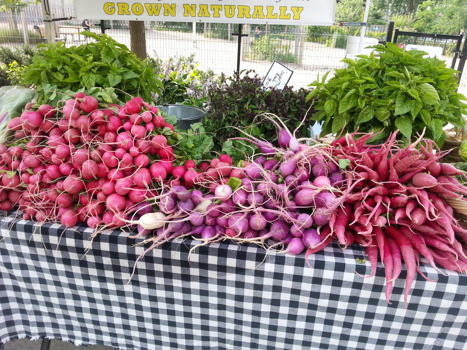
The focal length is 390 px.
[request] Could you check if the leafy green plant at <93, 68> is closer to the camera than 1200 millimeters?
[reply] no
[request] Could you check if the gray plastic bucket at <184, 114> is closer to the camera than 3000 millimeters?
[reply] yes
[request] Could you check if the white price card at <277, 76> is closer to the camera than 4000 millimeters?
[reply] yes
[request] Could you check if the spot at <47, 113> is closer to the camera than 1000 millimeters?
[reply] no
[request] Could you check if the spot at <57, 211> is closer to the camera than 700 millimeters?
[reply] no
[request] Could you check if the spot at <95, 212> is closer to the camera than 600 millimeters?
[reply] no
